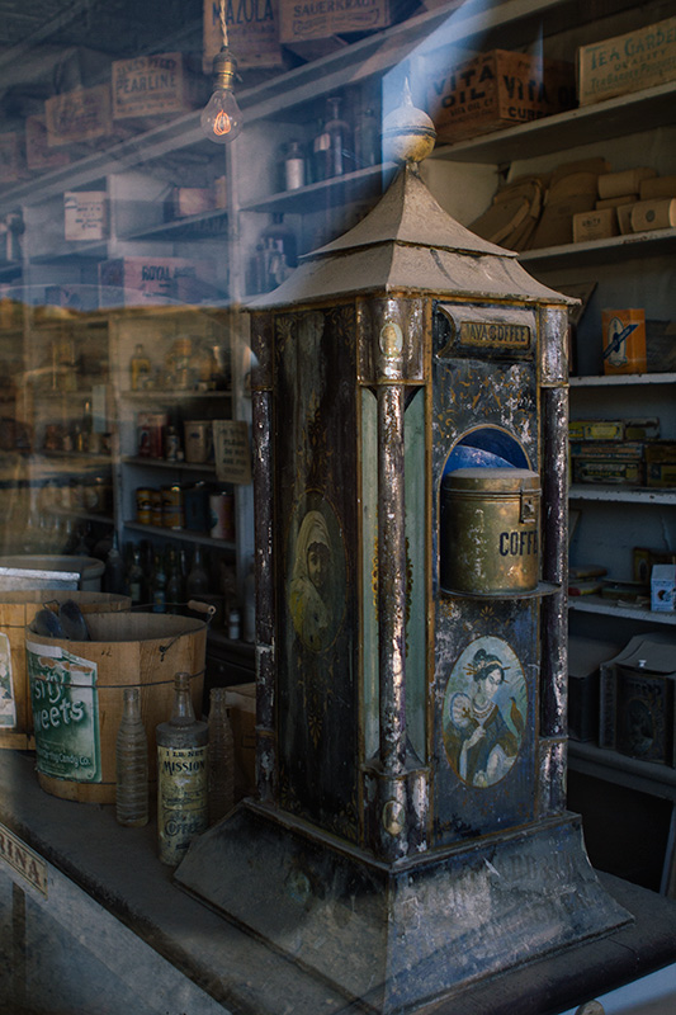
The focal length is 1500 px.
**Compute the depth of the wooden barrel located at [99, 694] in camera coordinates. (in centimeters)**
213.7 centimeters.

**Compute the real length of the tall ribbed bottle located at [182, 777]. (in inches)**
I'd guess 10.0 inches.

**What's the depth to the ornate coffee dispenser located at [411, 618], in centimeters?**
Looks like 178.7 centimeters.

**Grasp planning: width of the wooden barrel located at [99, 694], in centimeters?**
Roughly 30.8 centimeters.

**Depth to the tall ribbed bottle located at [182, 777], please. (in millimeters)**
About 1984 millimeters from the camera.

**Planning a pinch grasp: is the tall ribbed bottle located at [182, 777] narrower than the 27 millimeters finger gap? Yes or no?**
no

